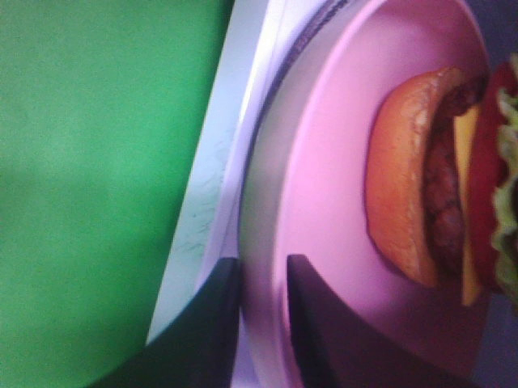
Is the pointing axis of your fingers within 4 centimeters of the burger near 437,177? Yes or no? No.
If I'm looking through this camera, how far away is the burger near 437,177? That's 17.0 centimeters.
